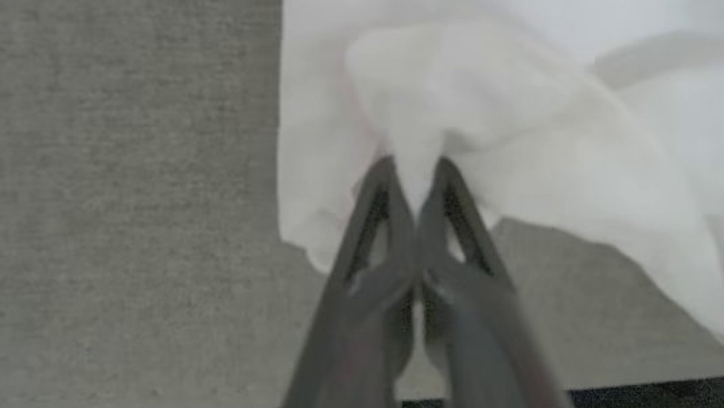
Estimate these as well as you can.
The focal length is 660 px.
lens-to-point <146, 59> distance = 0.13m
closest between point <139, 35> and point <139, 224> = point <139, 35>
point <691, 345> to point <143, 185> depth separation = 0.04m
point <148, 294> distance to camera = 0.16m
